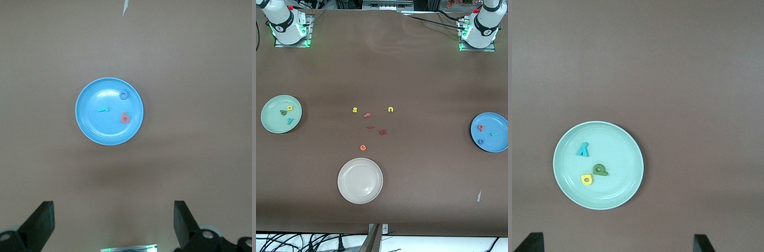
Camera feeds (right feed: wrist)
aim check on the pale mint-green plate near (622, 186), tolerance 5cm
No.

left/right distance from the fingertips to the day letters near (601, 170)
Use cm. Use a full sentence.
To be in line with the day letters near (601, 170), the fingertips should slide 6.6cm left.

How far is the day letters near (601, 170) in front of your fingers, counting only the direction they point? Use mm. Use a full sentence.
Projected onto the approach axis, the distance from the fingertips to the day letters near (601, 170) comes to 403mm.

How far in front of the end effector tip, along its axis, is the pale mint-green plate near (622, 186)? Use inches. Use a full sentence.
To be level with the pale mint-green plate near (622, 186), the gripper must still advance 15.9in.

